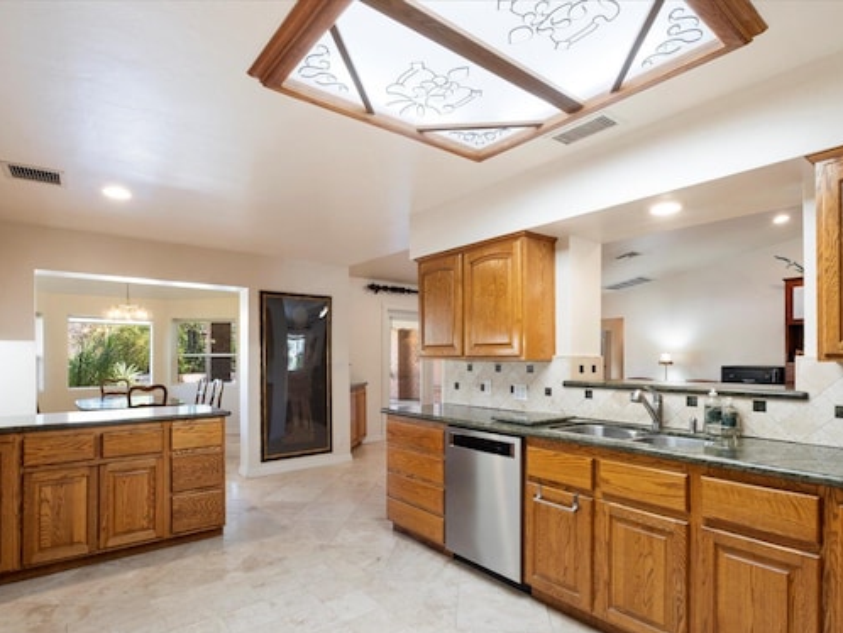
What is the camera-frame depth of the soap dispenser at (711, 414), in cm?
223.6
